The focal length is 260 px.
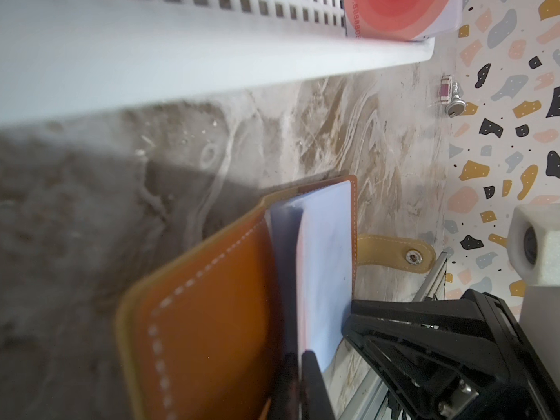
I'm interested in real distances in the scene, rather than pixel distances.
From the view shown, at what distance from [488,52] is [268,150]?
64.2 centimetres

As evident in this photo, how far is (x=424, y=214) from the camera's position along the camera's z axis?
36.9cm

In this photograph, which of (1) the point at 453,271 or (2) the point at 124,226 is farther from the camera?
(1) the point at 453,271

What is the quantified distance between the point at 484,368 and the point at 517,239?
63 millimetres

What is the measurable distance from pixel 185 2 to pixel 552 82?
673 millimetres

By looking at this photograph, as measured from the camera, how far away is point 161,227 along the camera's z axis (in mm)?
81

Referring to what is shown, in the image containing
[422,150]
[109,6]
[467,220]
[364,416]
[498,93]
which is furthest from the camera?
[467,220]

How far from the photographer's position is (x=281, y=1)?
0.356 feet

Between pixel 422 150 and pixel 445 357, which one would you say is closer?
pixel 445 357

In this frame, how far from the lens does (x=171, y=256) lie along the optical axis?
0.084 meters

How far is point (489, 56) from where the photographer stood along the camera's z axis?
510 mm

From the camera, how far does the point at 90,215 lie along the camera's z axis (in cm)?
6.8

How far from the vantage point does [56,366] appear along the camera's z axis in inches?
2.54

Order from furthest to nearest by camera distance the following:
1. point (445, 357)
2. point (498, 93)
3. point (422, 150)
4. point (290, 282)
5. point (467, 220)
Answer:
point (467, 220)
point (498, 93)
point (422, 150)
point (445, 357)
point (290, 282)

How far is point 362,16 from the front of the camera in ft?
0.472

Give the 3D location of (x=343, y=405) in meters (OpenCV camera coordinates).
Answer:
(0.048, 0.138, 0.192)

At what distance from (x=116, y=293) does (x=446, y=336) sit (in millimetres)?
158

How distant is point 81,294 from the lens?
0.067 metres

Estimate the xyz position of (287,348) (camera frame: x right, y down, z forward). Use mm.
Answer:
(3, 52, 104)

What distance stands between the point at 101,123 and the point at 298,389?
8.3 cm

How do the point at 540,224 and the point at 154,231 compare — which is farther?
the point at 540,224

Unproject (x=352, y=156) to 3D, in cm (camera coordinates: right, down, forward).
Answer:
(4.9, -3.3, 17.4)
